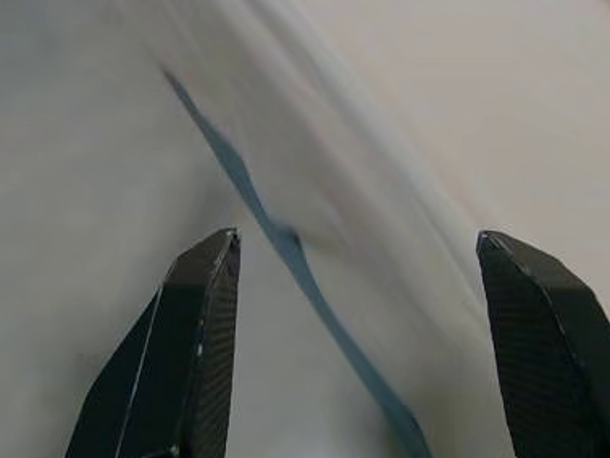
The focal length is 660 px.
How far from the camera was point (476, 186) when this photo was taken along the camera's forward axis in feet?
1.01

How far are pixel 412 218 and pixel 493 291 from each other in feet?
0.73

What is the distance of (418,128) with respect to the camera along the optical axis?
32.9 centimetres

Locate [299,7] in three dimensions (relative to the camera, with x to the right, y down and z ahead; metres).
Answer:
(-0.003, -0.131, 0.379)

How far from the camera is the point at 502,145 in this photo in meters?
0.32

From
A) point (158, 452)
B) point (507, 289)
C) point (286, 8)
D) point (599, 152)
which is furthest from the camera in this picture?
point (286, 8)

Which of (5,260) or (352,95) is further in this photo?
(5,260)

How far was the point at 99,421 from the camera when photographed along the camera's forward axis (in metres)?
0.07

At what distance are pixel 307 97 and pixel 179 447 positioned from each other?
0.32 metres

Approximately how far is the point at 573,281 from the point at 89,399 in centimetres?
6.2

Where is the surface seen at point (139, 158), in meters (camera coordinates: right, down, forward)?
(-0.227, -0.097, 0.904)

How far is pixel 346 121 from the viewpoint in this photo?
35.1cm

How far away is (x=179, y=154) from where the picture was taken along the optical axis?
0.90 metres

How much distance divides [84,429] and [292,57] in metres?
0.33

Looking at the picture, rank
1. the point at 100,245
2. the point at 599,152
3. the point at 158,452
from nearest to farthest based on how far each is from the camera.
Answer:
1. the point at 158,452
2. the point at 599,152
3. the point at 100,245

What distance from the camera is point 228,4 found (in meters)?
0.42

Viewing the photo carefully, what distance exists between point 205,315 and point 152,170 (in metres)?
0.83

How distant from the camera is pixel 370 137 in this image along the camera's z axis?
0.34 meters

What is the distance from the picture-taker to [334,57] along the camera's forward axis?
0.36 meters

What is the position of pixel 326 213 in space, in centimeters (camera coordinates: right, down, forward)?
(1.4, -1.0, 41.8)

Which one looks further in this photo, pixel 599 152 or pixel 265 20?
pixel 265 20

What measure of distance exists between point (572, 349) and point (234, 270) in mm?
53

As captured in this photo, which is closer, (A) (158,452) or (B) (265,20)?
(A) (158,452)
